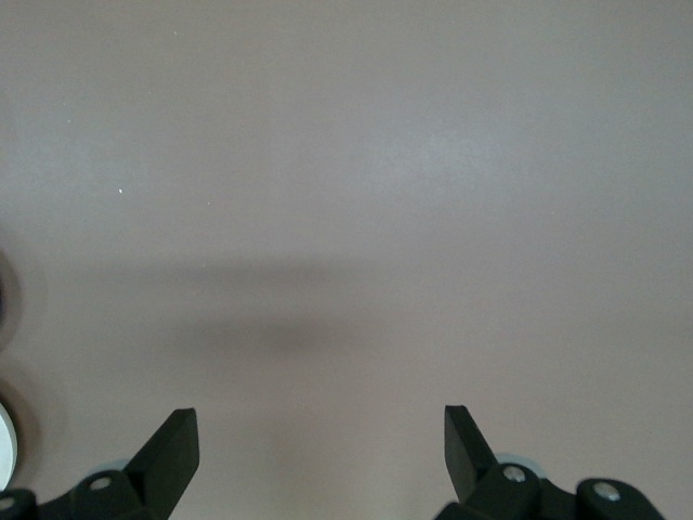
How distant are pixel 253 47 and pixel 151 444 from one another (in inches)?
20.38

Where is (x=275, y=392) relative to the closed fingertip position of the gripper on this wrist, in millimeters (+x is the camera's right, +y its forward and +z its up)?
(-92, 423, -124)

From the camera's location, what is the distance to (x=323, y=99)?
528 mm

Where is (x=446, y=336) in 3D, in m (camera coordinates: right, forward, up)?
(0.131, 0.565, -0.101)

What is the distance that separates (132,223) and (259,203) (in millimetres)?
176

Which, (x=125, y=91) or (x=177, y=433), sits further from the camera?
(x=125, y=91)

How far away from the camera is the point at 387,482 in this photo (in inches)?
23.60

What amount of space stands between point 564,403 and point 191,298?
0.533 metres

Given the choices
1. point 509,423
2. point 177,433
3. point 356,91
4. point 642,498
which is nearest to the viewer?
point 642,498

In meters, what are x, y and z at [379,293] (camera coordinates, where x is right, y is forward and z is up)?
(0.040, 0.560, -0.042)

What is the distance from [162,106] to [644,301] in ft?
2.228

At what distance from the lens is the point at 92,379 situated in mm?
595

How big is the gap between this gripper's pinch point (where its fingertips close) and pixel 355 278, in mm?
397

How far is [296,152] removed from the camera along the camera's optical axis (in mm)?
538

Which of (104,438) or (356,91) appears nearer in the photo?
(356,91)

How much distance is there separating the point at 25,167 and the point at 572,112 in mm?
715

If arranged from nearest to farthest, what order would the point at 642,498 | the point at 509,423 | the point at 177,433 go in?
the point at 642,498 → the point at 177,433 → the point at 509,423

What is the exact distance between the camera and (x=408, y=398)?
1.902 feet

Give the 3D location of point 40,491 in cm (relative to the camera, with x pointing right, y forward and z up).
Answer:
(-46.2, 62.3, -34.4)

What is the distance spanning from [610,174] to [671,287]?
171mm

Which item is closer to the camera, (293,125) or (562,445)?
(293,125)

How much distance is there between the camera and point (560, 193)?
1.747ft

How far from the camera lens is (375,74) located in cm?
52.1

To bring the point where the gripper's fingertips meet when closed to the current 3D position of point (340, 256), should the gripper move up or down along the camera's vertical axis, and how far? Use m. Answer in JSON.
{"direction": "up", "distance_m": 0.067}

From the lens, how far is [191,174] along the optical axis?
548 mm

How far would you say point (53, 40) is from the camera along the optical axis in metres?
0.531

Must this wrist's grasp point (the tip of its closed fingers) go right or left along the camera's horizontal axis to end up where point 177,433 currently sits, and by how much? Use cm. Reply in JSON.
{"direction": "left", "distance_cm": 4.3}
